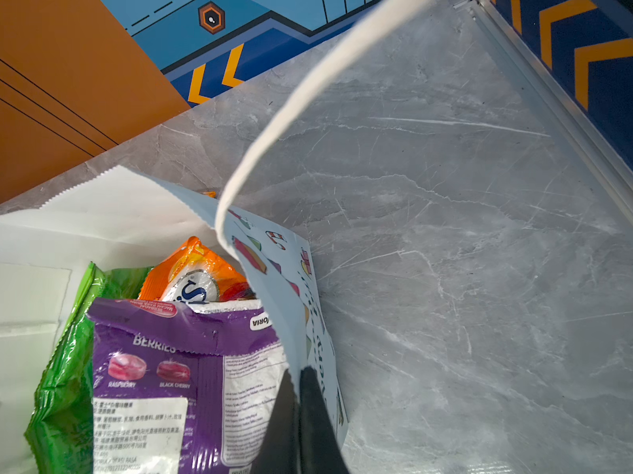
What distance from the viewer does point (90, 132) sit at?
21.35 inches

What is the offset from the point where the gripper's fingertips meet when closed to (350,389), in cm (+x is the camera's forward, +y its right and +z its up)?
(23.0, 4.6, -12.2)

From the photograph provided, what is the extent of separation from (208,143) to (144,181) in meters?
0.392

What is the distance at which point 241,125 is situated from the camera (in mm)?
492

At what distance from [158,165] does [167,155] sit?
25mm

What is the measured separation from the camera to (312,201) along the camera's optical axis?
1.343 ft

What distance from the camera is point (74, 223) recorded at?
0.545 feet

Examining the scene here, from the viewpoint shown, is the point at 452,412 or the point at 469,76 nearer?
the point at 452,412

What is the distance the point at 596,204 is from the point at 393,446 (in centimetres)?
33.9

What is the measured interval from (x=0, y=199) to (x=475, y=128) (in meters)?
1.057

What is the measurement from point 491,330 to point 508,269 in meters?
0.069

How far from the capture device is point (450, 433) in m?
0.293

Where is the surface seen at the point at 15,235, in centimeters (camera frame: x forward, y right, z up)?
(15.0, -18.4, 0.1)

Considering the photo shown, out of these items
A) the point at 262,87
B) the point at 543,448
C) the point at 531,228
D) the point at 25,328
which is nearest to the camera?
the point at 25,328

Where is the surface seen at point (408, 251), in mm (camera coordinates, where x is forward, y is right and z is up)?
(356, 117, -17)

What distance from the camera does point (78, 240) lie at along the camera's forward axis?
173 millimetres

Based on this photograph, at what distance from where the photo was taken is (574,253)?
315 millimetres

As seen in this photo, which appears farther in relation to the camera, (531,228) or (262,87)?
(262,87)

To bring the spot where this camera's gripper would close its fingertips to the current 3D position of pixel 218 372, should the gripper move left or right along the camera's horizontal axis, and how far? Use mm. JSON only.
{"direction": "left", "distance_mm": 46}

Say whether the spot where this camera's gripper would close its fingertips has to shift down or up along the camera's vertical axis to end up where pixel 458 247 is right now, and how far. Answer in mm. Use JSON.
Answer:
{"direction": "up", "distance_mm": 36}

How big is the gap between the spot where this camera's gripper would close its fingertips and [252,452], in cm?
7.0

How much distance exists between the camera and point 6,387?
5.94 inches

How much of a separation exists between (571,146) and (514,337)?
23.7 cm

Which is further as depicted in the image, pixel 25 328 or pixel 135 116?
pixel 135 116

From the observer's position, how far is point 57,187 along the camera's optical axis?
0.575 m

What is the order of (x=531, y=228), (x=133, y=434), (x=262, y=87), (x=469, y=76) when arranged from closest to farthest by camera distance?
(x=133, y=434)
(x=531, y=228)
(x=469, y=76)
(x=262, y=87)

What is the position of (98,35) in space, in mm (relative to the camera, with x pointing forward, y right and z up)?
(405, -359, 311)
